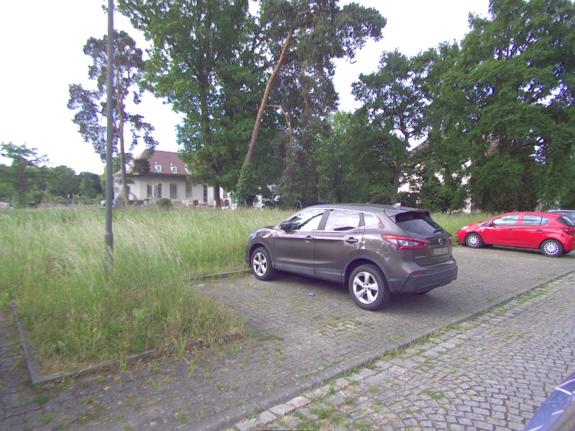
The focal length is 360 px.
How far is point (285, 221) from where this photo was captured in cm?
682

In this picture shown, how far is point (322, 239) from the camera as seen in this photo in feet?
20.1

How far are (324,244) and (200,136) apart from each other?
27.2 meters

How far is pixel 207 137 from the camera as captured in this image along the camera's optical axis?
31007mm

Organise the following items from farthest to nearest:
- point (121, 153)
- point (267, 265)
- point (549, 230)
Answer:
point (121, 153)
point (549, 230)
point (267, 265)

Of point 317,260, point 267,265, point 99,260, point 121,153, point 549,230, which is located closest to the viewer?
point 99,260

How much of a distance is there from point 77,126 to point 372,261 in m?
45.4

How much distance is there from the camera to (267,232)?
23.8 ft

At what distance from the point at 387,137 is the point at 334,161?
1024 inches

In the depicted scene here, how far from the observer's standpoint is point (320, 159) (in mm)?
64206

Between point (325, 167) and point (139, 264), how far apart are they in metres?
57.8

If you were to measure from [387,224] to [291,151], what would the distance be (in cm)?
2262

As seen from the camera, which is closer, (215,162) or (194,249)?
(194,249)

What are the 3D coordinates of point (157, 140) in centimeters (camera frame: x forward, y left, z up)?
(4351, 1606, 893)

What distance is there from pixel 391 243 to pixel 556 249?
10379 millimetres

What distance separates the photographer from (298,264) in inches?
260

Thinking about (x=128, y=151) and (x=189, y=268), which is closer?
(x=189, y=268)

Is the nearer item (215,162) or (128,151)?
(215,162)

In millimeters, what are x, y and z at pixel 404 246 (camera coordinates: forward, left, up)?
(5138, -1673, -430)

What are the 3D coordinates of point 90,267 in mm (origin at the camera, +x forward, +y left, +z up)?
(4083, 2274, -580)

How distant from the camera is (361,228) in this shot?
223 inches

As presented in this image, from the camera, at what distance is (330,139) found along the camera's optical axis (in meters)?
57.7

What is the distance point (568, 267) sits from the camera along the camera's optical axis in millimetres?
9471
